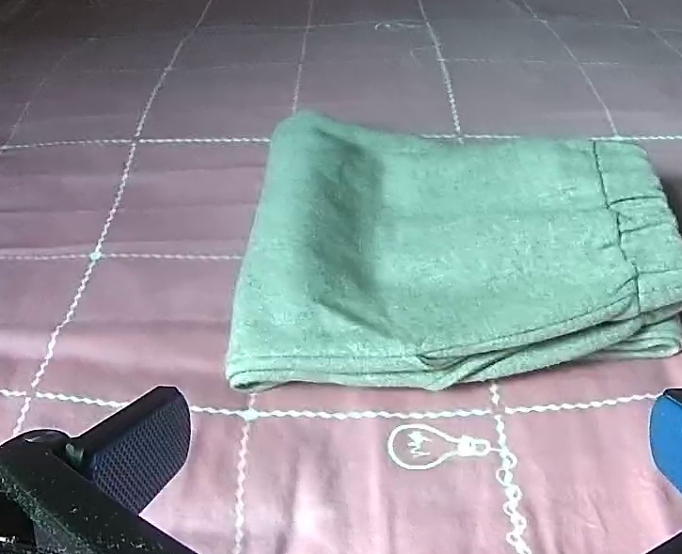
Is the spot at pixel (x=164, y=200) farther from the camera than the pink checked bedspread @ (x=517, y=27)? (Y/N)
N
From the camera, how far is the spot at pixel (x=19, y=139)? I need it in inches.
26.4 inches
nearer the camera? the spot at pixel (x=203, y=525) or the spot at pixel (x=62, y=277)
the spot at pixel (x=203, y=525)
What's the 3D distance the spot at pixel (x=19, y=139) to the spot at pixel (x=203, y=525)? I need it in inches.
19.1 inches
